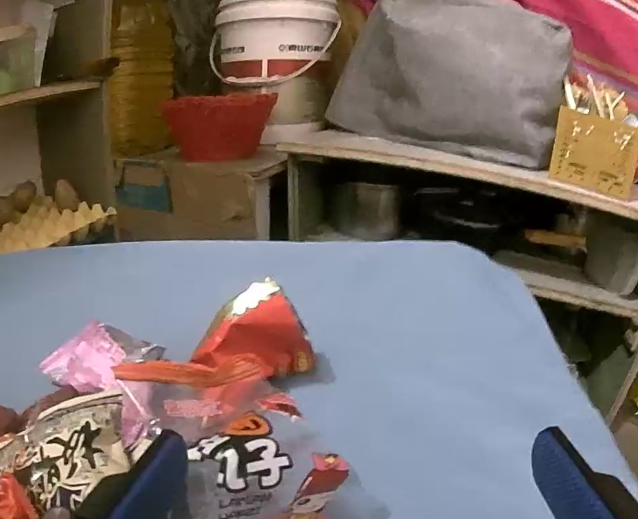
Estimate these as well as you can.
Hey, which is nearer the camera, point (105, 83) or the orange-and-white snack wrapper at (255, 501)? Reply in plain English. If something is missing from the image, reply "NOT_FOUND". The orange-and-white snack wrapper at (255, 501) sits closer.
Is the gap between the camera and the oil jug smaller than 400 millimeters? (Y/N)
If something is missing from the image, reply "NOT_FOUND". N
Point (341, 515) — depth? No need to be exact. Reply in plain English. About 170 millimeters.
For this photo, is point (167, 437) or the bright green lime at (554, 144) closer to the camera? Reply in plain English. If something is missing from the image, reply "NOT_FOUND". NOT_FOUND
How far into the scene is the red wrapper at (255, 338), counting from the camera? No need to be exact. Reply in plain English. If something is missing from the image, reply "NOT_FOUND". I'd say 227 millimeters.
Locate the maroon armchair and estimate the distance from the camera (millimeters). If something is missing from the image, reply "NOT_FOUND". NOT_FOUND
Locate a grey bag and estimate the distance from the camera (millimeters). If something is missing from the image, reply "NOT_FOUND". (451, 66), 678 millimeters
